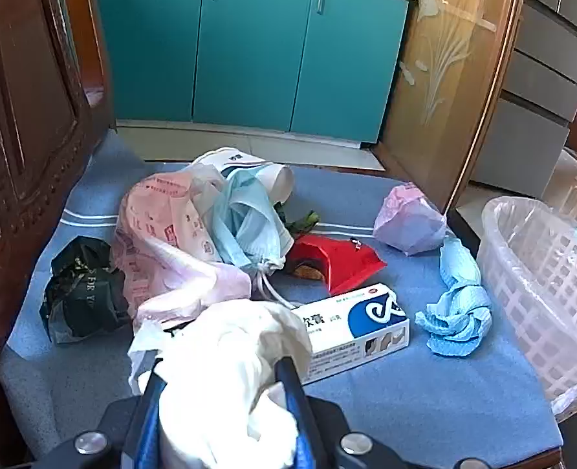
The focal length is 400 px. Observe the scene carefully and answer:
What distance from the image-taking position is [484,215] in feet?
1.360

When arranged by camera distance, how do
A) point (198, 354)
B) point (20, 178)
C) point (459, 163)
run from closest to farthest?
point (198, 354)
point (20, 178)
point (459, 163)

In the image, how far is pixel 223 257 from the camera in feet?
0.944

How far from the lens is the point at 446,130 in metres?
1.318

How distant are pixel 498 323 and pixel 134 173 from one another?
41.3 centimetres

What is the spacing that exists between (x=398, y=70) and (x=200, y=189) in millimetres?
1606

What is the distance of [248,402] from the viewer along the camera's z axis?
0.085 m

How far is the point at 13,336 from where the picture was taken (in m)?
0.221

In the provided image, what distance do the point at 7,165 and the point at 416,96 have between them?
62.49 inches

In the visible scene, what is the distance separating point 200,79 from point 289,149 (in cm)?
47.3

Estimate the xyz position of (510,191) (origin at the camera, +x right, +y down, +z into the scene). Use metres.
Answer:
(1.211, -0.255, 1.917)

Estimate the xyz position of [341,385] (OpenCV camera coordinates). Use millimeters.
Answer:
(39, 101, 255)

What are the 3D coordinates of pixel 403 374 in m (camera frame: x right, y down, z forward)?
(0.087, 0.100, 0.271)

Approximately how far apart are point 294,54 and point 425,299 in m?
1.425

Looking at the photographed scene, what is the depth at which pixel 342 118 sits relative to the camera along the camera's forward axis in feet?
5.697

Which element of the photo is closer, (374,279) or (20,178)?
(20,178)

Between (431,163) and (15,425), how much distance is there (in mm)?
1480

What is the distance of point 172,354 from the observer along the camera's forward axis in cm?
9.8

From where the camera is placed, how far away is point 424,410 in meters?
0.247

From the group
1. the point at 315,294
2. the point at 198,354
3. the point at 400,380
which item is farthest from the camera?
the point at 315,294

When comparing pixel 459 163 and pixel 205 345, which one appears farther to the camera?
pixel 459 163

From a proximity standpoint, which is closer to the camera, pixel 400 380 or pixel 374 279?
pixel 400 380

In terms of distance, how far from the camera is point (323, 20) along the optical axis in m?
1.455
